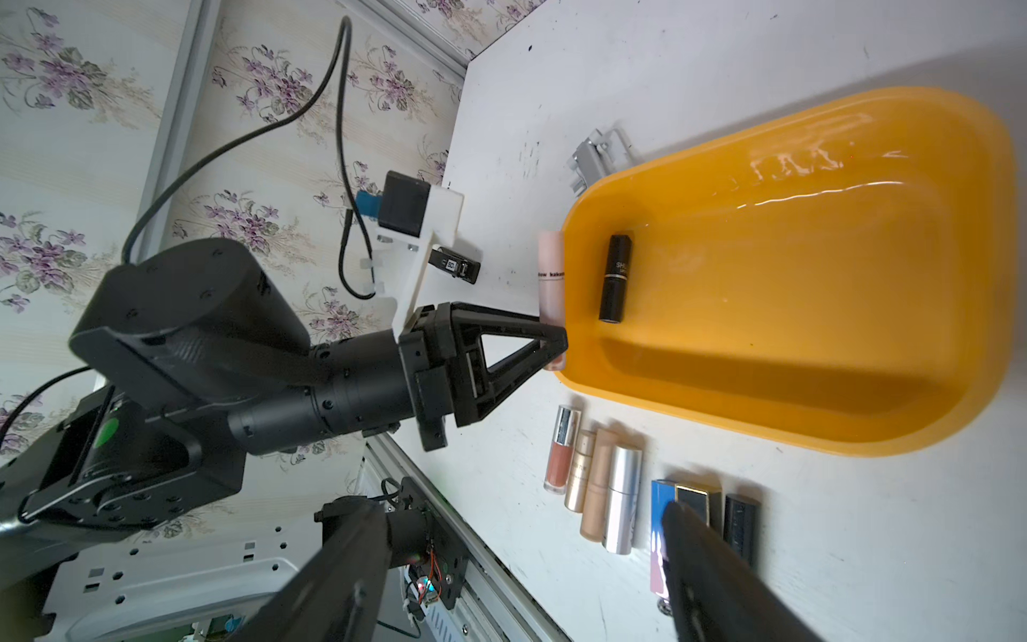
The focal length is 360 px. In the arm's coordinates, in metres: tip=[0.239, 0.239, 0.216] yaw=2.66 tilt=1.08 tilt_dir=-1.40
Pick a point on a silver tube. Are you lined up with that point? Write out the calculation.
Silver tube: pixel (621, 499)
Going straight down, the gripper lands at: (771, 480)
Offset right in the image ≈ -0.099 m
Offset up in the image ≈ -0.018 m
Image right, in the arm's axes = (cos(yaw), sin(yaw)) = (cos(2.66), sin(2.66)) = (-0.886, 0.463)
Image up, in the arm's axes = (-sin(yaw), cos(yaw)) = (-0.463, -0.886)
Move = offset right * image right + offset up * image up = -0.099 * (-0.886, 0.463) + (-0.018) * (-0.463, -0.886) = (0.096, -0.030) m
New position = tip + move = (0.239, 0.239) + (0.096, -0.030) = (0.335, 0.209) m
Length of the move = sqrt(0.096^2 + (-0.030)^2) = 0.101 m
Lined up (within 0.02 m)? 0.101 >= 0.02, so no
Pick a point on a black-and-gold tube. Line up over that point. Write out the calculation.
Black-and-gold tube: pixel (696, 494)
Going straight down, the gripper lands at: (771, 480)
Offset right in the image ≈ -0.038 m
Offset up in the image ≈ -0.009 m
Image right, in the arm's axes = (cos(yaw), sin(yaw)) = (cos(2.66), sin(2.66)) = (-0.886, 0.463)
Image up, in the arm's axes = (-sin(yaw), cos(yaw)) = (-0.463, -0.886)
Move = offset right * image right + offset up * image up = -0.038 * (-0.886, 0.463) + (-0.009) * (-0.463, -0.886) = (0.038, -0.010) m
New position = tip + move = (0.239, 0.239) + (0.038, -0.010) = (0.277, 0.229) m
Length of the move = sqrt(0.038^2 + (-0.010)^2) = 0.039 m
Lined up already (within 0.02 m)? 0.039 >= 0.02, so no
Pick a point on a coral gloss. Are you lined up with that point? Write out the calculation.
Coral gloss: pixel (561, 449)
Going straight down, the gripper lands at: (771, 480)
Offset right in the image ≈ -0.161 m
Offset up in the image ≈ 0.016 m
Image right, in the arm's axes = (cos(yaw), sin(yaw)) = (cos(2.66), sin(2.66)) = (-0.886, 0.463)
Image up, in the arm's axes = (-sin(yaw), cos(yaw)) = (-0.463, -0.886)
Move = offset right * image right + offset up * image up = -0.161 * (-0.886, 0.463) + 0.016 * (-0.463, -0.886) = (0.135, -0.089) m
New position = tip + move = (0.239, 0.239) + (0.135, -0.089) = (0.374, 0.150) m
Length of the move = sqrt(0.135^2 + (-0.089)^2) = 0.162 m
Lined up (within 0.02 m)? 0.162 >= 0.02, so no
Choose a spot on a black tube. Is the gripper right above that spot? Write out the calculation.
Black tube: pixel (741, 522)
Going straight down, the gripper lands at: (771, 480)
Offset right in the image ≈ -0.014 m
Offset up in the image ≈ -0.022 m
Image right, in the arm's axes = (cos(yaw), sin(yaw)) = (cos(2.66), sin(2.66)) = (-0.886, 0.463)
Image up, in the arm's axes = (-sin(yaw), cos(yaw)) = (-0.463, -0.886)
Move = offset right * image right + offset up * image up = -0.014 * (-0.886, 0.463) + (-0.022) * (-0.463, -0.886) = (0.023, 0.013) m
New position = tip + move = (0.239, 0.239) + (0.023, 0.013) = (0.262, 0.252) m
Length of the move = sqrt(0.023^2 + 0.013^2) = 0.026 m
Lined up (within 0.02 m)? 0.026 >= 0.02, so no
